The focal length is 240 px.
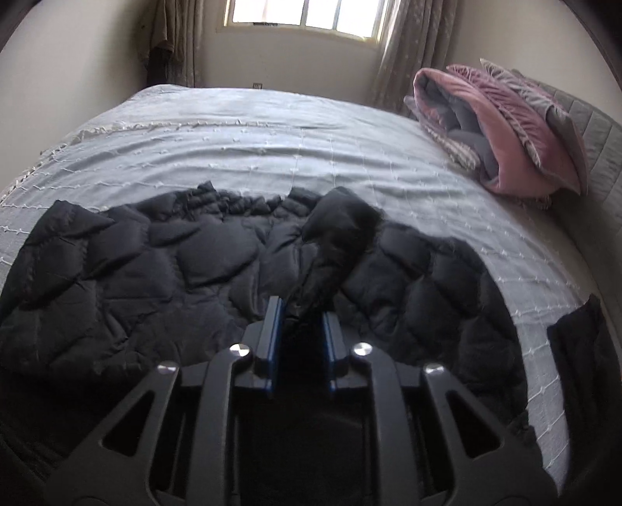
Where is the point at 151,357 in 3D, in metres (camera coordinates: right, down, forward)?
(-0.102, 0.072, 0.127)

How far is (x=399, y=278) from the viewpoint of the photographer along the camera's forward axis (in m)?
0.18

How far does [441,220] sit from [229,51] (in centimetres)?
236.2

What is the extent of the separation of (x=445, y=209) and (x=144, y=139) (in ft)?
2.12

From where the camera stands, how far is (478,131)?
22.12 inches

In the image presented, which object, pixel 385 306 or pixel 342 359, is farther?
pixel 385 306

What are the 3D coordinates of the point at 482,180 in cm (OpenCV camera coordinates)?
(53.1, -20.7, 54.3)

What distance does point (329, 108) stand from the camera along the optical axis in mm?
696

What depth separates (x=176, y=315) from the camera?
0.15 m

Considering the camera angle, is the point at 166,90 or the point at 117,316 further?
the point at 166,90

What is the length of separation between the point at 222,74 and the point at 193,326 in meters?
2.45

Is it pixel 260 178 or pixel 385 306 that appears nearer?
pixel 385 306

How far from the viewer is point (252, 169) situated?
356 millimetres

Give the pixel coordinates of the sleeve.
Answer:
(334, 241)

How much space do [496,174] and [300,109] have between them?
627 millimetres

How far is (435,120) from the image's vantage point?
29.31 inches

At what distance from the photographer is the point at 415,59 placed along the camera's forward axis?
142.9 centimetres

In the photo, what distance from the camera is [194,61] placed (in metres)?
1.51
